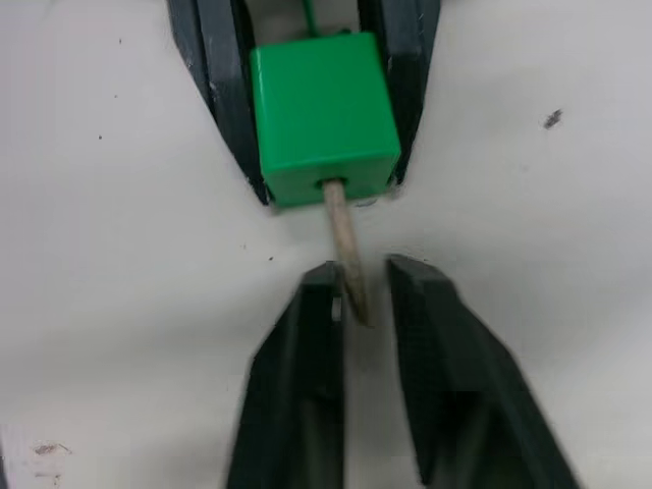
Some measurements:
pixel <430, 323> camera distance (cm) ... 7.0
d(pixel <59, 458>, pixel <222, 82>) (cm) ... 9.8
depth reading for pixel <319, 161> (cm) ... 8.3
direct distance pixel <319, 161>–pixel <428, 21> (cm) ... 4.2
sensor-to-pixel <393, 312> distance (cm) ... 9.5
